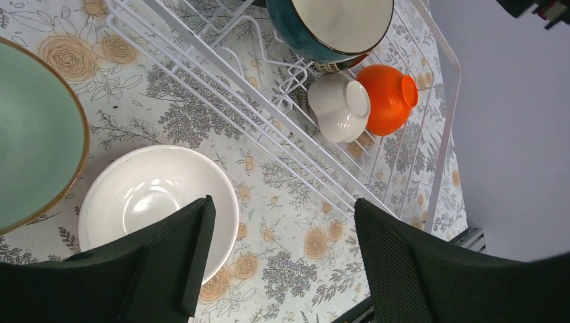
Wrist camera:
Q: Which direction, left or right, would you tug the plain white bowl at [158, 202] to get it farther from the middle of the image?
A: Left
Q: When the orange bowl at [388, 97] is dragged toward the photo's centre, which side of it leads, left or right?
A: Left
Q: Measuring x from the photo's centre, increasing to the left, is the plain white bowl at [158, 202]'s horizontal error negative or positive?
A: Positive
